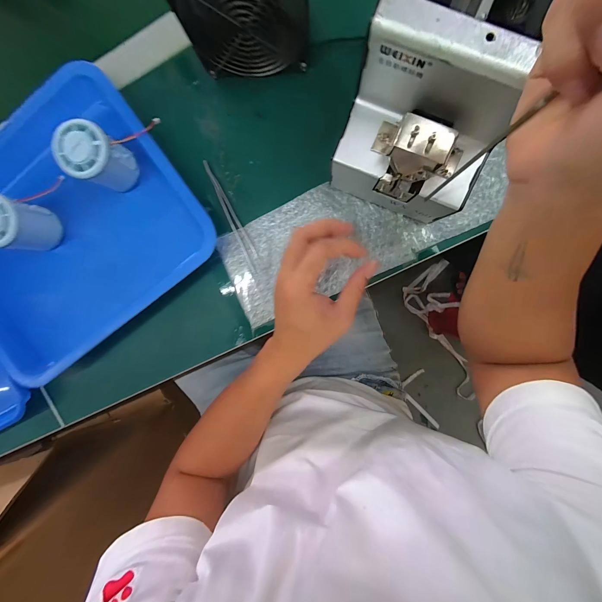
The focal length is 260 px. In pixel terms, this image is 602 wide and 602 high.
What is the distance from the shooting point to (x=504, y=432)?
229 millimetres

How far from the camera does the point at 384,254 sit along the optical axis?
1.016ft

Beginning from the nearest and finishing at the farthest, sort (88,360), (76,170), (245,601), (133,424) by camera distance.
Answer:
1. (245,601)
2. (76,170)
3. (88,360)
4. (133,424)

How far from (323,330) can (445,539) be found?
17.0 centimetres

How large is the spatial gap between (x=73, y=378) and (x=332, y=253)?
40.9cm

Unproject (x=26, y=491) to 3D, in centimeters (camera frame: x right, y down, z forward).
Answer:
(-39.7, 27.5, 37.4)

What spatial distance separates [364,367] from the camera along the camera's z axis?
18.23 inches

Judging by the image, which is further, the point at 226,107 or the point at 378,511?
the point at 226,107

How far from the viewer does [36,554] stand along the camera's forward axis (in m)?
0.352

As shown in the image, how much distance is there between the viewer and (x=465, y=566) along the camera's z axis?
0.534 feet

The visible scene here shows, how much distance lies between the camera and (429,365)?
1032 mm

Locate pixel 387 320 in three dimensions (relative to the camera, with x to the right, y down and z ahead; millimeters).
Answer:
(372, 83, 1113)

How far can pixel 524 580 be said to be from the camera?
0.149m

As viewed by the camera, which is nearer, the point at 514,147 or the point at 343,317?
the point at 514,147

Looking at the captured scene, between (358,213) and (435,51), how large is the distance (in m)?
0.154

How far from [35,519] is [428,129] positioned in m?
0.671

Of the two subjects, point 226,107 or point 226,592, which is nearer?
point 226,592

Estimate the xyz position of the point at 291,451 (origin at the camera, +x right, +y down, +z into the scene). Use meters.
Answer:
(-0.011, 0.181, 0.312)

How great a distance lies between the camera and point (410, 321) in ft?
3.518

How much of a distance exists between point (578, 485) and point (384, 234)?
0.258 m

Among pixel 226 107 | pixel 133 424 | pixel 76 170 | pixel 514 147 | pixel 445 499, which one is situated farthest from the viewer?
pixel 133 424

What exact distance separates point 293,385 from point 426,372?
82.5 centimetres

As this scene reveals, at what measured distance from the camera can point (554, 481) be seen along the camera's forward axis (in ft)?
0.601
